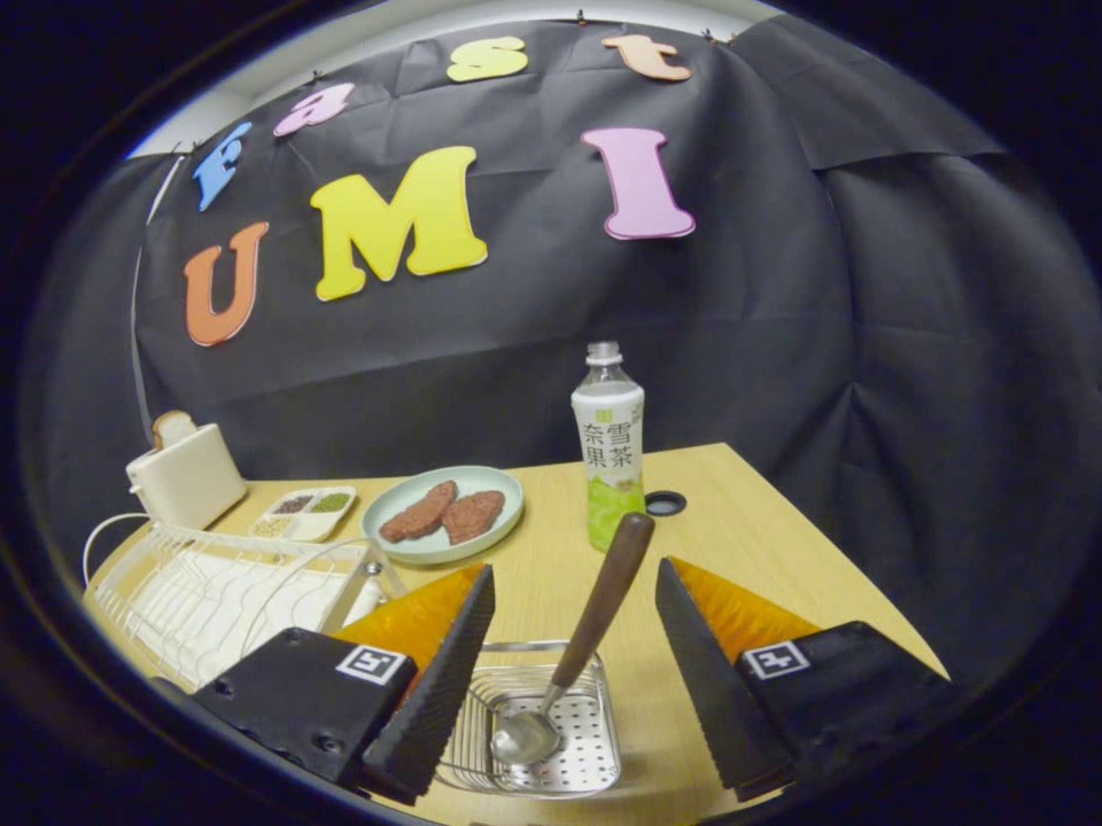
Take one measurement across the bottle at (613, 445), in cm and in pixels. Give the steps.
Physical size ≈ 4.9 cm
Opposite edges: (581, 450), (642, 442)
Size in pixels = √((642 - 581)² + (450 - 442)²) = 62 px
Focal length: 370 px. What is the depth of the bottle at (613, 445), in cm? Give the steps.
Distance from the camera = focal length · physical size / size in pixels = 370 · 4.9 / 62 = 29.2 cm
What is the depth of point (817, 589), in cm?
24.1
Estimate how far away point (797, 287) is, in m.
0.540
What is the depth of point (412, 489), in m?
0.471
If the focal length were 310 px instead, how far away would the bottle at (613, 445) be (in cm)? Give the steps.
Distance from the camera = focal length · physical size / size in pixels = 310 · 4.9 / 62 = 24.5 cm
